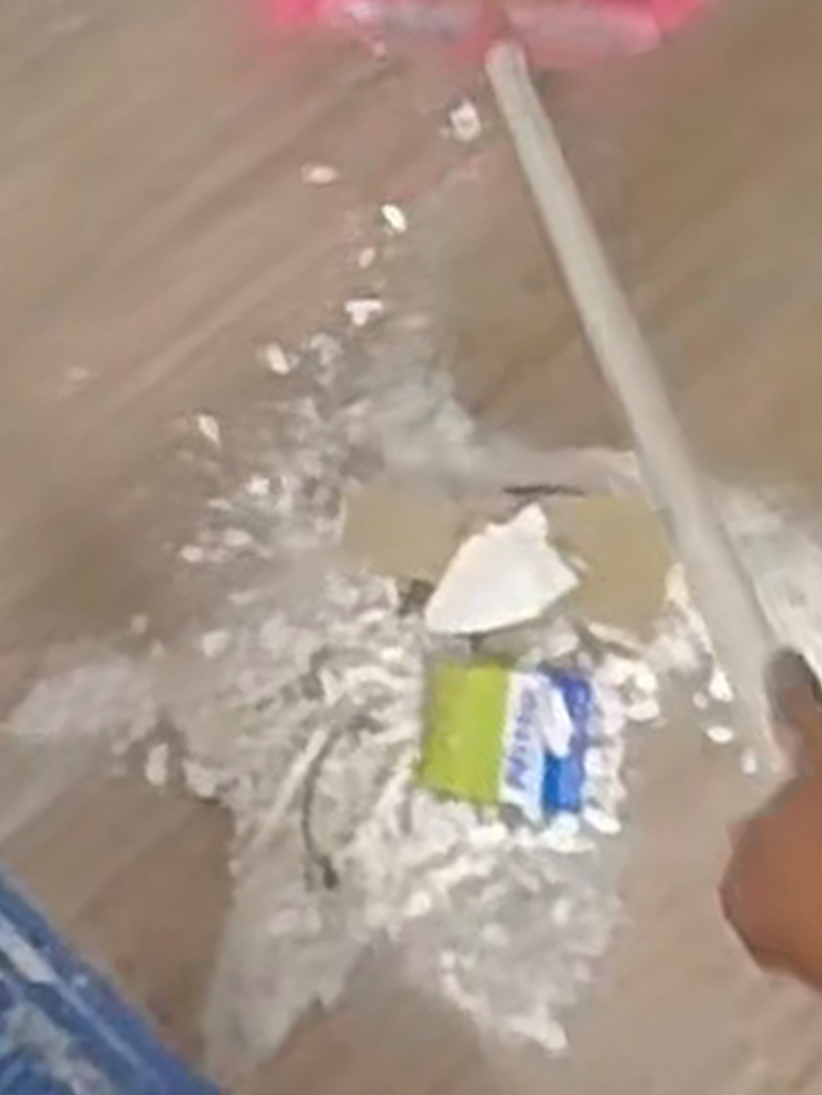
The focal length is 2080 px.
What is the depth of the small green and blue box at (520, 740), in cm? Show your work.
Edge pixels: (420, 740), (603, 740)
Actual size: about 11.2 cm
Apparent size = 603 - 420 = 183 px
Distance = focal length * actual size / apparent size = 2080 * 11.2 / 183 = 127.3 cm
